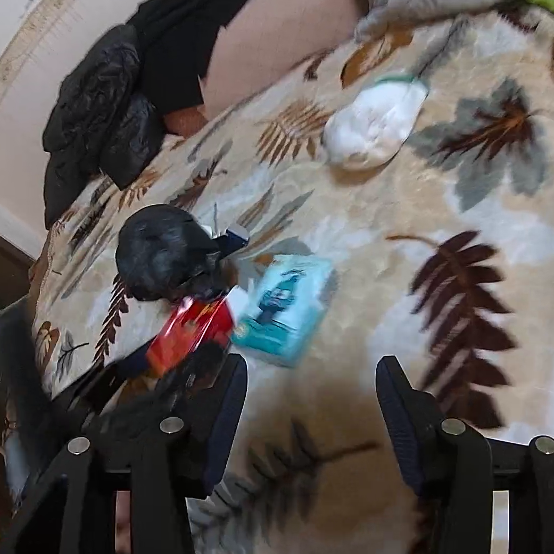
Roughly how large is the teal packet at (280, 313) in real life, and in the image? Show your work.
Actual span ≈ 7.3 cm
Edge pixels: (262, 353), (308, 255)
Span in pixels = sqrt((308 - 262)^2 + (353 - 255)^2) = 108 px
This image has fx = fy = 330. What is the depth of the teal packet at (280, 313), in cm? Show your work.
Distance from the camera = focal length * actual span / span in pixels = 330 * 7.3 / 108 = 22.3 cm
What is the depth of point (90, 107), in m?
0.495
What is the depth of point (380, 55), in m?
0.372
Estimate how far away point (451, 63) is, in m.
0.296
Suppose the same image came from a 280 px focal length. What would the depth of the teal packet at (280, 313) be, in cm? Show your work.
Distance from the camera = focal length * actual span / span in pixels = 280 * 7.3 / 108 = 18.9 cm
